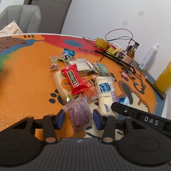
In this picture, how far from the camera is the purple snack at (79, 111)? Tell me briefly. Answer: 147 mm.
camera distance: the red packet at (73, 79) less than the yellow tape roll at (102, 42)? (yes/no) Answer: yes
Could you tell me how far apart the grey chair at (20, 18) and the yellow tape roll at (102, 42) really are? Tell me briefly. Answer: It's about 874 mm.
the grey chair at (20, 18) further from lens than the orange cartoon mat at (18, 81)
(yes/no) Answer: yes
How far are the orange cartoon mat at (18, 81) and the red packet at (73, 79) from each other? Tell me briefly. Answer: It comes to 124 mm.
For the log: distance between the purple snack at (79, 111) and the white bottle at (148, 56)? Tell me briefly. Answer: Roughly 681 mm in a straight line.
